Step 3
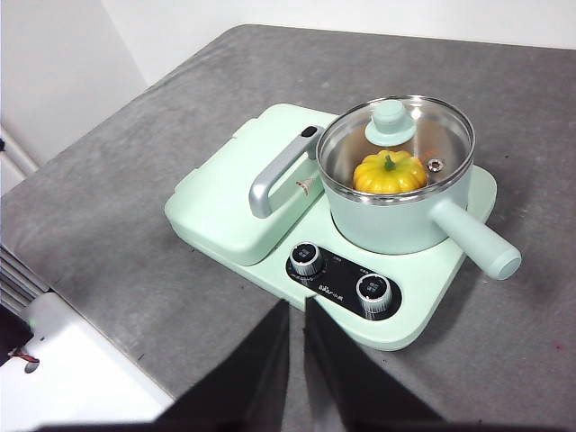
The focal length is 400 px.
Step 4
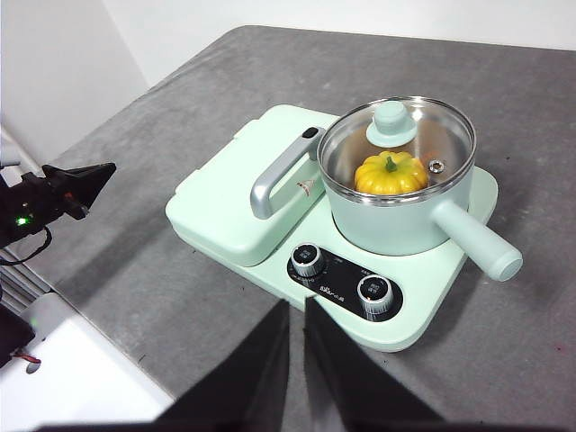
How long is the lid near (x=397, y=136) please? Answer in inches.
Estimated 6.1 in.

